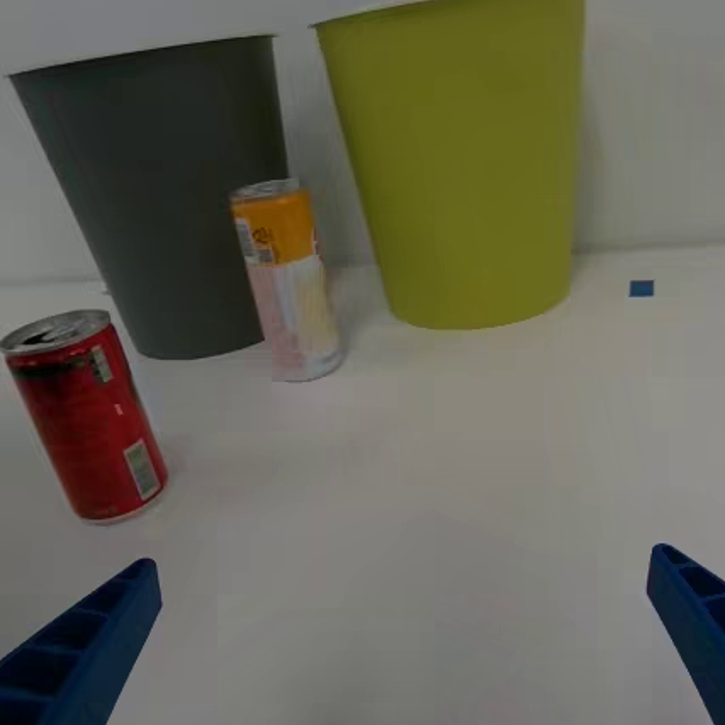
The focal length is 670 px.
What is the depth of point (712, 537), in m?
0.283
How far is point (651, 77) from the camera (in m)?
0.555
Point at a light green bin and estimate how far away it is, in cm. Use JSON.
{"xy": [462, 148], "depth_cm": 44.4}
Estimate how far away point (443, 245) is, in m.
0.485
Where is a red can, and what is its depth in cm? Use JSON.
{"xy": [77, 382], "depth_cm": 31.6}
